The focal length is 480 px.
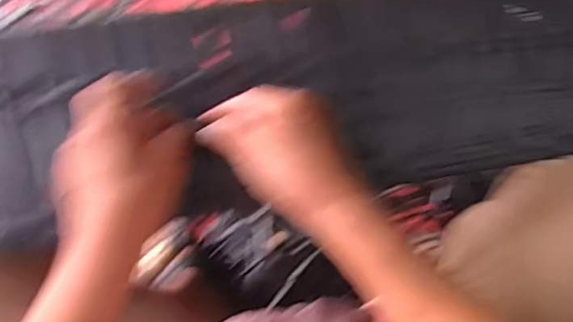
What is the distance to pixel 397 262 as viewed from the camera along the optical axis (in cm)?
33.5

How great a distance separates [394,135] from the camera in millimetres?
421

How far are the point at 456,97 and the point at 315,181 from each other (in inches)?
6.51

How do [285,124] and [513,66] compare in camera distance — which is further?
[513,66]

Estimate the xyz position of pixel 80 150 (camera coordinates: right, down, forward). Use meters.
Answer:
(-0.136, -0.008, 0.364)

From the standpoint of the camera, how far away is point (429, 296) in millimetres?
326

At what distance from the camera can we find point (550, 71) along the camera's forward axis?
40.9 centimetres

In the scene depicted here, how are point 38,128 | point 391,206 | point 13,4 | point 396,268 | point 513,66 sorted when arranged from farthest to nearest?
point 13,4 → point 391,206 → point 38,128 → point 513,66 → point 396,268

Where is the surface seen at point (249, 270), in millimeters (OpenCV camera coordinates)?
(-55, 181, 850)

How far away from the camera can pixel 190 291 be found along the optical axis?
0.758m

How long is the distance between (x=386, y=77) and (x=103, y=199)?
0.797 ft

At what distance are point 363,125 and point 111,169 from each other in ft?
0.652

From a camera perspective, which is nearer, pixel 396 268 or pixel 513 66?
pixel 396 268

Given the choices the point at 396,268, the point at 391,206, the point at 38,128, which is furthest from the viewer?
the point at 391,206

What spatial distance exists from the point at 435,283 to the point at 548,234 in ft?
0.625

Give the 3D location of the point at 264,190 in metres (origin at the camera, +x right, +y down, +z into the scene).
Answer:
(-0.013, 0.020, 0.351)

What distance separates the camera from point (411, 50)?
0.424m

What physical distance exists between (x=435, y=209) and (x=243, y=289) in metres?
0.354

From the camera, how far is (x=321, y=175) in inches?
13.58

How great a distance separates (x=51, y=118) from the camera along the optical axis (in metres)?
0.451

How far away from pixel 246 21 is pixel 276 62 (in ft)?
0.146

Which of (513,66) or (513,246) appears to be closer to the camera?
(513,66)

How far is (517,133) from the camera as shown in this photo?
0.417m
